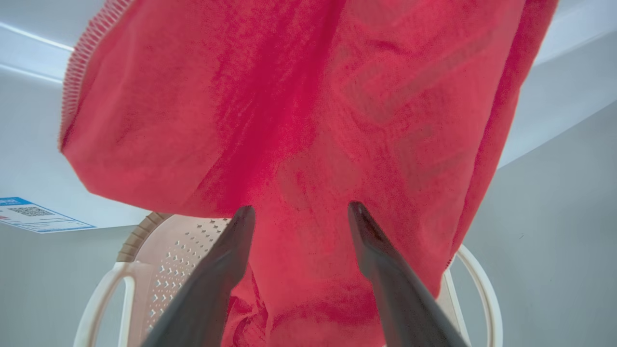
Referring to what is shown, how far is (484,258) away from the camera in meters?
0.342

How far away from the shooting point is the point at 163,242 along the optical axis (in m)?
0.177

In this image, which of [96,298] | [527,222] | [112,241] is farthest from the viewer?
[527,222]

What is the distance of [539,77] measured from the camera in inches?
5.52

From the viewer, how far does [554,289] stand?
33.7 centimetres

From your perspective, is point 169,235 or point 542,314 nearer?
point 169,235

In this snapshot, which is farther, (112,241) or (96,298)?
(112,241)

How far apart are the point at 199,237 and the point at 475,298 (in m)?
0.364

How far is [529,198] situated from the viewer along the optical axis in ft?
1.342

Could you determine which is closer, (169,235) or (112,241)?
(169,235)

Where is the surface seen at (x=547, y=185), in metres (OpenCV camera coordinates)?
(0.464, 0.036, 0.431)

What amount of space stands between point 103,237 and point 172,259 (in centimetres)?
16.0

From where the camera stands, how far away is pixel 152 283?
17.5 cm

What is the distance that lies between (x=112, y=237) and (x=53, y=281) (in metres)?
0.072

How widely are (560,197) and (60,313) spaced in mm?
783

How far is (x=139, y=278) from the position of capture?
0.166 meters

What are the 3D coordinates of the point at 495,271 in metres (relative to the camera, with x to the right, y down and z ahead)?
(0.279, 0.154, 0.335)

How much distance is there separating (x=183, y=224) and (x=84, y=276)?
0.593ft

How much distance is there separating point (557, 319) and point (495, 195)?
196 millimetres

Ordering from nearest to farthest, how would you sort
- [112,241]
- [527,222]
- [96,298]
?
[96,298] < [112,241] < [527,222]

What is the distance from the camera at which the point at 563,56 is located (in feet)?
0.405

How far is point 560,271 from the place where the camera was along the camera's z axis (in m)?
0.352

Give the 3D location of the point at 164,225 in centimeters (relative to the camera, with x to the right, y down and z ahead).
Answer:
(-10.6, 4.3, 17.3)
